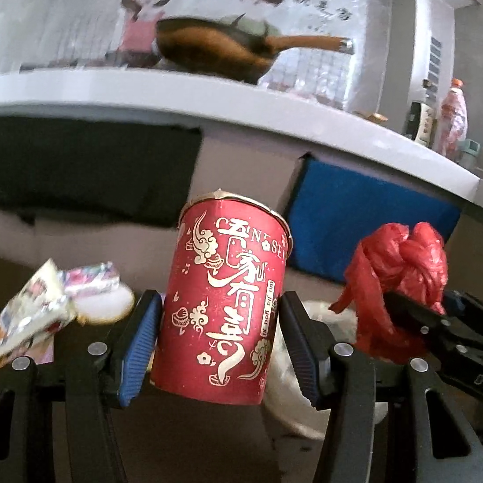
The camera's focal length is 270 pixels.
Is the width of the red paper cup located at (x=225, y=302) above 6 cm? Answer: Nope
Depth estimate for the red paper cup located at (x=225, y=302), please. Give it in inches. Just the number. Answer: 3.8
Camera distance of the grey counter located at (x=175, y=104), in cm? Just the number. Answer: 33.0
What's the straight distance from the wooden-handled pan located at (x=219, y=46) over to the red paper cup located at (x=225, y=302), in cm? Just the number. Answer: 52.5
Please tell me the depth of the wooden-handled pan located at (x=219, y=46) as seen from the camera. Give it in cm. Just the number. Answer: 45.6
